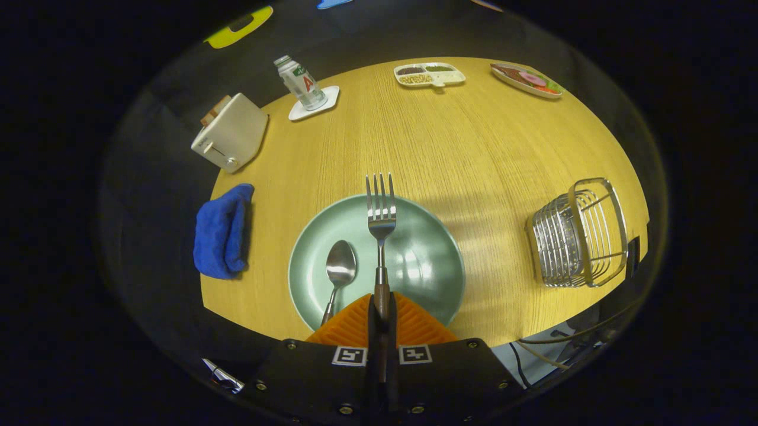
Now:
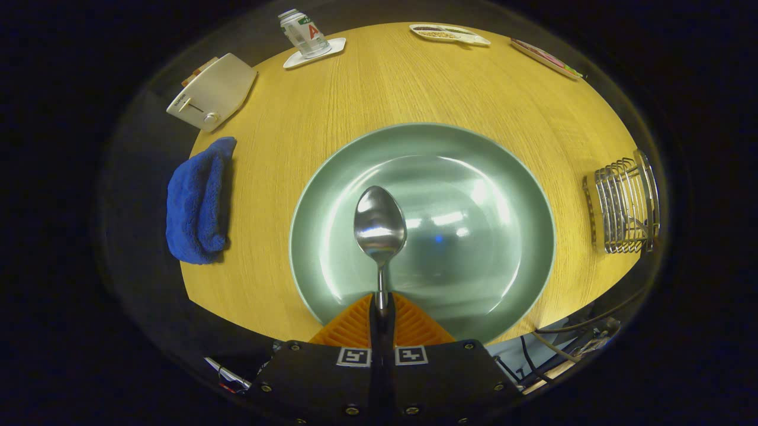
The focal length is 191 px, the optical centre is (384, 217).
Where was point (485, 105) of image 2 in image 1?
[437, 163]
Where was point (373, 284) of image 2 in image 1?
[341, 301]
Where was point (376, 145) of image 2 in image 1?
[345, 209]
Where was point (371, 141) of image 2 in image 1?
[341, 206]
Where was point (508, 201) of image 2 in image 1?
[437, 247]
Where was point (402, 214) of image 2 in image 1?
[355, 259]
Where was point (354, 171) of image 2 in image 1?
[332, 226]
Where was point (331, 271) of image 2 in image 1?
[316, 290]
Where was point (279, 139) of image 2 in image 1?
[286, 194]
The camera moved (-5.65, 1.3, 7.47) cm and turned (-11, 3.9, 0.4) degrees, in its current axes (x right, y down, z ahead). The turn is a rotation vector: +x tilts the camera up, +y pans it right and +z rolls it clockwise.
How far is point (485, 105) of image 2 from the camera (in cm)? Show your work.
Match in image 1: (437, 163)
Lens distortion: too large to triangulate
Depth by eye ≈ 15.2 cm
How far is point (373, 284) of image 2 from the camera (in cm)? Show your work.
Match in image 1: (341, 301)
Lens distortion: too large to triangulate
Depth by eye ≈ 14.7 cm
